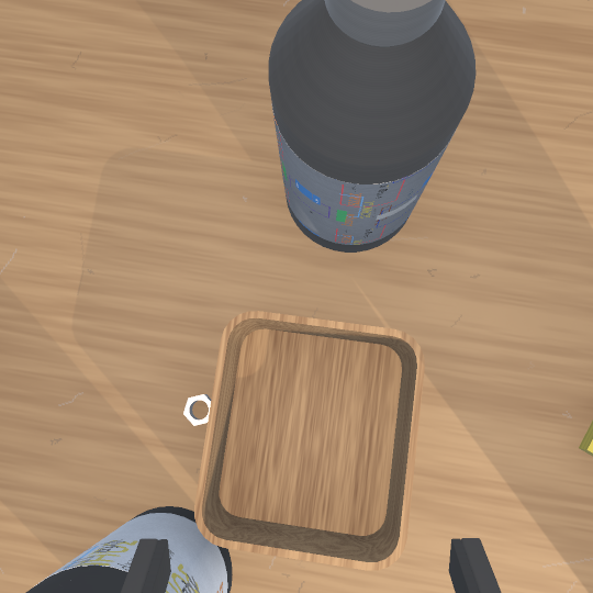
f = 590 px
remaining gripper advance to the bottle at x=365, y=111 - 5.8 centimetres
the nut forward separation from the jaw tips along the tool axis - 12.4 centimetres
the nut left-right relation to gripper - Left
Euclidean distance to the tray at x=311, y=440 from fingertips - 12.7 centimetres
